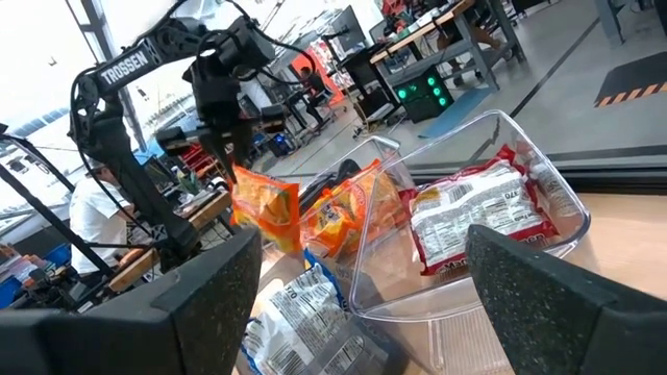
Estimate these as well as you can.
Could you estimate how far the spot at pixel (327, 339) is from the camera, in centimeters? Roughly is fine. 24 centimeters
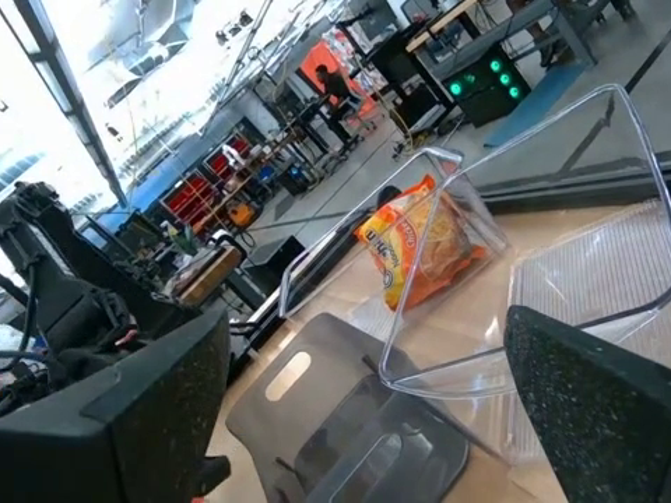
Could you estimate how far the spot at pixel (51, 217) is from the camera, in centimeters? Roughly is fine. 55 centimeters
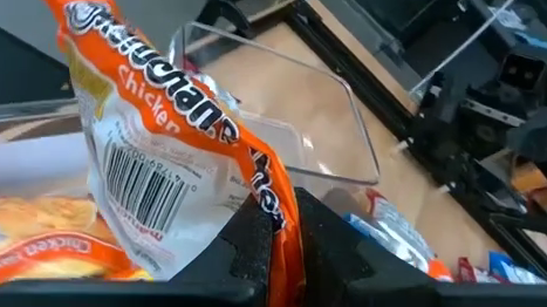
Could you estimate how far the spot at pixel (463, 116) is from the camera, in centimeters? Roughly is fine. 55 centimeters
